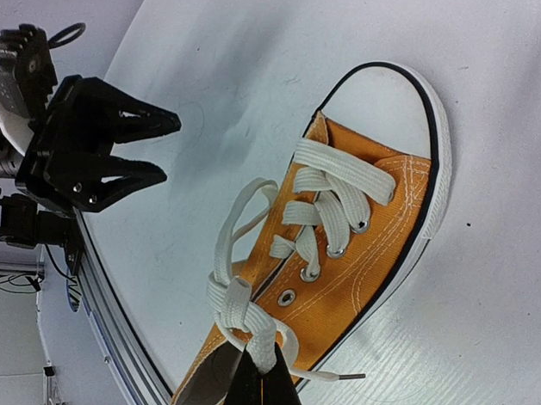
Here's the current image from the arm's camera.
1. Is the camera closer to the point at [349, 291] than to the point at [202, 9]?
yes
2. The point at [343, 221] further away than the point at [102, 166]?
no
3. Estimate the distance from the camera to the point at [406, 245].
130 mm
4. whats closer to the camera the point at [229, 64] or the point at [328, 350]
the point at [328, 350]
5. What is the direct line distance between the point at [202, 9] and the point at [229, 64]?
136 mm
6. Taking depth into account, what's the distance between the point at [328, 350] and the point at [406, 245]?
70 mm
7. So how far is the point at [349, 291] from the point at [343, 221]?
36 mm
